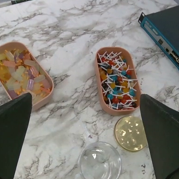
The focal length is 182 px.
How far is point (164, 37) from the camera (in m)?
0.571
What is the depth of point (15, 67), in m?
0.457
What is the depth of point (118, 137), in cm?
42.3
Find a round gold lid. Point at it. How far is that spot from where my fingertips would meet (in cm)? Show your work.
Where the fingertips would meet: at (85, 98), depth ≈ 14.9 cm
Round gold lid: at (130, 133), depth ≈ 43.0 cm
Ahead = object depth - fingertip depth = 43.0 - 14.9 = 28.1 cm
Right of the fingertips ≈ 9.4 cm
Down from the fingertips ≈ 11.9 cm
Total distance = √(ahead² + right² + down²) = √(28.1² + 9.4² + 11.9²) = 31.9 cm
